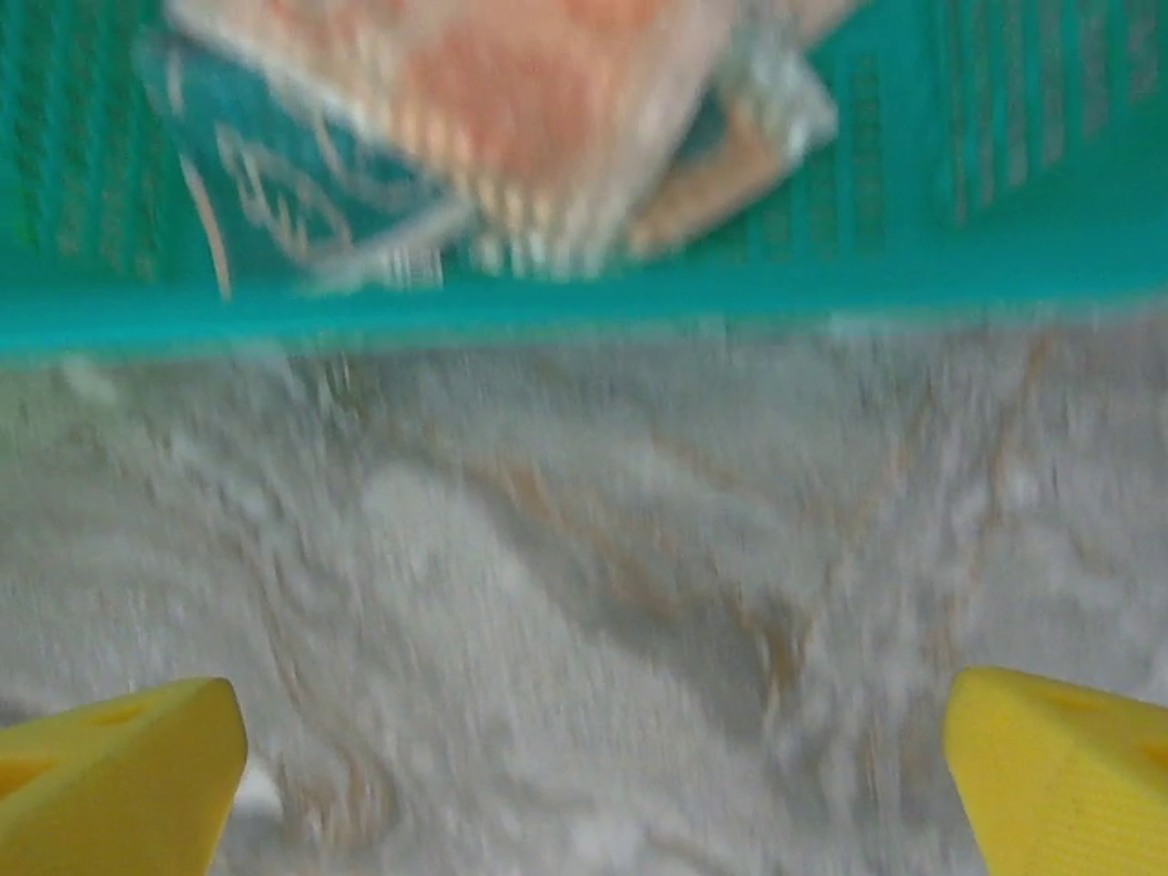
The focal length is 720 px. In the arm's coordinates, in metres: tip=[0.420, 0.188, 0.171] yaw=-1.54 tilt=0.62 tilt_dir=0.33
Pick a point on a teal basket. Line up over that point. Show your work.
Teal basket: pixel (991, 174)
Spot straight below the gripper: (686, 606)
Offset right in the image ≈ 0.094 m
Offset up in the image ≈ 0.122 m
Image right, in the arm's axes = (cos(yaw), sin(yaw)) = (cos(-1.54), sin(-1.54)) = (0.031, -1.000)
Image up, in the arm's axes = (-sin(yaw), cos(yaw)) = (1.000, 0.031)
Move = offset right × image right + offset up × image up = 0.094 × (0.031, -1.000) + 0.122 × (1.000, 0.031) = (0.125, -0.090) m
Target = tip + move = (0.420, 0.188) + (0.125, -0.090) = (0.545, 0.098) m
Distance to move = √(0.125² + (-0.090)²) = 0.154 m
Already lined up (within 0.02 m)? 0.154 ≥ 0.02, so no
